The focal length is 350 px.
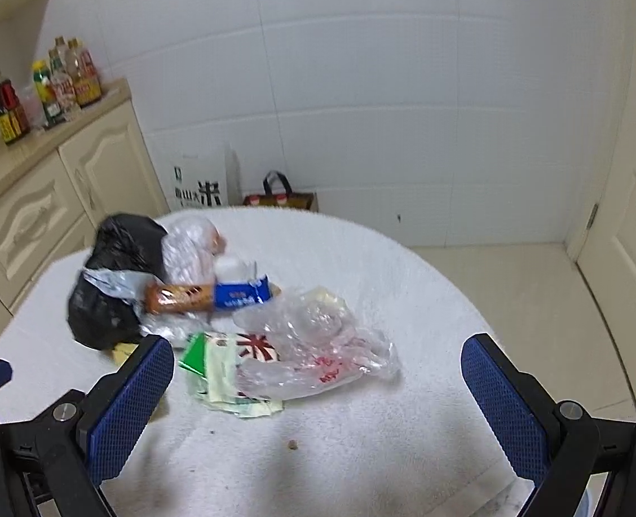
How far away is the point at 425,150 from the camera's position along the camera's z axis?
106.4 cm

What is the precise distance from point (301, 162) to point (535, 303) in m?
0.977

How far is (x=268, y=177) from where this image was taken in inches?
46.52

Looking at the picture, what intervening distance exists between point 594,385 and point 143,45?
182.9cm

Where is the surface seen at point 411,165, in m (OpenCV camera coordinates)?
(0.317, -0.310, 1.109)

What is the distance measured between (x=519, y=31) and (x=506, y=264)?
0.853 metres

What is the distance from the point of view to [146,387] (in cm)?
8.9

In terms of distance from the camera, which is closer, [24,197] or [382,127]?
[24,197]

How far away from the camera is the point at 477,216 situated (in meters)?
1.220

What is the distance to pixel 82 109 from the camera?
858 millimetres

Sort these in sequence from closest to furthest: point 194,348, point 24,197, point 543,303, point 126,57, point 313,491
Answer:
point 313,491, point 194,348, point 24,197, point 126,57, point 543,303

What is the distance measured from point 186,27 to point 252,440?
1.090 m

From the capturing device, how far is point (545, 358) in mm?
911

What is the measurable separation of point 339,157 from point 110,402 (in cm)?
111.4

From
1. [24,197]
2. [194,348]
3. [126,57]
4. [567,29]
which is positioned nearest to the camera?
[194,348]

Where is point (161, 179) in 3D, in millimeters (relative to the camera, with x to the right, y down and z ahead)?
(-593, -293, 1197)

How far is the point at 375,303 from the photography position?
29.9 centimetres

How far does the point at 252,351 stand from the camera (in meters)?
0.261

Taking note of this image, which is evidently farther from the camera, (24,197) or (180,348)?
(24,197)

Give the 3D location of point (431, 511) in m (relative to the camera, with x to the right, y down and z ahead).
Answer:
(0.070, 0.157, 0.164)

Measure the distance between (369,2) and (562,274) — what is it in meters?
1.202

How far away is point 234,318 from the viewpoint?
0.267m

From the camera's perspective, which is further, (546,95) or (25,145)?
(546,95)
